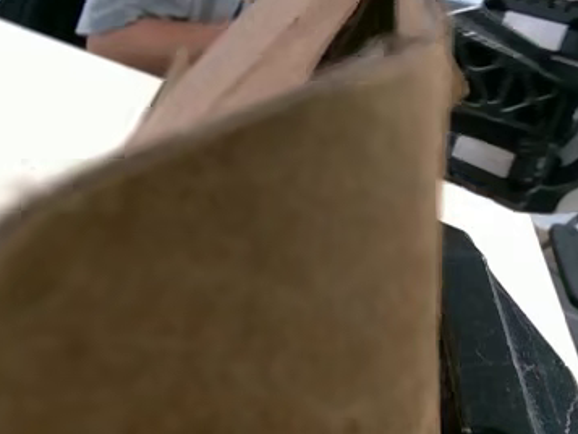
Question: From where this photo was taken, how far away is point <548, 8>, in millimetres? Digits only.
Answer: 173

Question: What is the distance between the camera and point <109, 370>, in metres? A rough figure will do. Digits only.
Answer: 0.05

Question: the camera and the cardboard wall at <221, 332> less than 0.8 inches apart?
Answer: no

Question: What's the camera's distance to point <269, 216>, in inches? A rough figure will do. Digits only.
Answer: 2

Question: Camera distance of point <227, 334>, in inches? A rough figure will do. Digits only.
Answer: 2

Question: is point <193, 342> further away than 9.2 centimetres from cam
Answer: no

